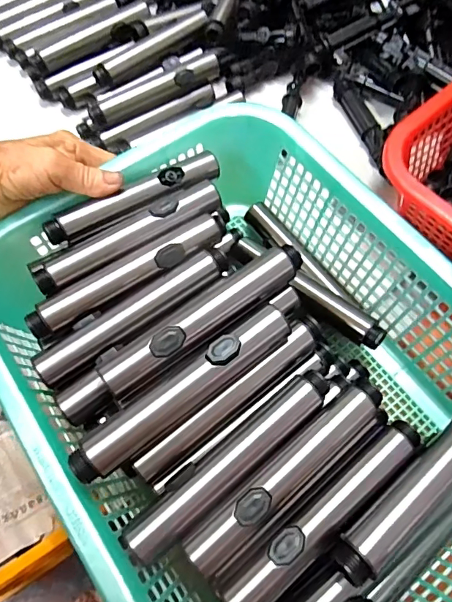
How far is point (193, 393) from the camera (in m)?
0.255
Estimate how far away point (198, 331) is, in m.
0.271
